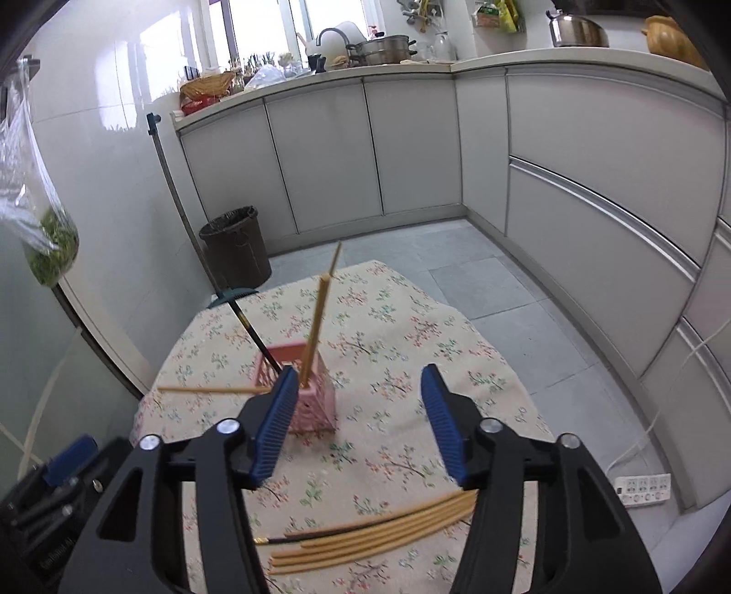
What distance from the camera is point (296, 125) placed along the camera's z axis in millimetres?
963

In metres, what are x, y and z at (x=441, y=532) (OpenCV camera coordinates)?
(0.084, 0.240, 0.212)

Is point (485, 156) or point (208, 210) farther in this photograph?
point (208, 210)

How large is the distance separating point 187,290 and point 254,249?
0.315m

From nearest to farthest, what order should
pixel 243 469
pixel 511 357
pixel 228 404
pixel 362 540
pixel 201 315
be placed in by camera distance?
pixel 243 469, pixel 362 540, pixel 228 404, pixel 201 315, pixel 511 357

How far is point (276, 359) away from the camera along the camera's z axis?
0.338 m

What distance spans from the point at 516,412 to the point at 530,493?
111 millimetres

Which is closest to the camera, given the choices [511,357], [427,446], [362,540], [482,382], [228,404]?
[362,540]

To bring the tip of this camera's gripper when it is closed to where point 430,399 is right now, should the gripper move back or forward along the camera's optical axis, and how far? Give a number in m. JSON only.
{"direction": "back", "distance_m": 0.028}

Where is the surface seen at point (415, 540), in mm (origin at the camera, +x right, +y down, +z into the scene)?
(56, 247, 209)

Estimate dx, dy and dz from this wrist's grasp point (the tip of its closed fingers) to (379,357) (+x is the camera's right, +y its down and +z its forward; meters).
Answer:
(0.028, 0.046, 0.289)

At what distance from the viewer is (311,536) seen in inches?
8.84

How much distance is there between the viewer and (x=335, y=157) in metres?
1.077

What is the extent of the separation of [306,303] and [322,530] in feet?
1.297

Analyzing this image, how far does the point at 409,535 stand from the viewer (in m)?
0.214

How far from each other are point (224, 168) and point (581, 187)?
129.0cm

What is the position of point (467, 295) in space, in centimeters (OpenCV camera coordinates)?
(35.4, -2.2, 89.1)

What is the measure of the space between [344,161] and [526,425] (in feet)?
3.739

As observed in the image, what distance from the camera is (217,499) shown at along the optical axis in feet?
0.152

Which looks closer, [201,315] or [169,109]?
[201,315]

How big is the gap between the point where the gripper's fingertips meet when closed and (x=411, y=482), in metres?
0.221

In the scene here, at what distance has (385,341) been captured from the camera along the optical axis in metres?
0.434

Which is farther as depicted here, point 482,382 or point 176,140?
point 176,140

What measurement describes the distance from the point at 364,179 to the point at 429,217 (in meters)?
0.384

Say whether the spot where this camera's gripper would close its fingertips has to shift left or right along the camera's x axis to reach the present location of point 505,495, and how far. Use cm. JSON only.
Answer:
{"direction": "right", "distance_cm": 3.2}

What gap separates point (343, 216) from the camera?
1.259 meters

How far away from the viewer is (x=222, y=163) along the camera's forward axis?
0.999 meters
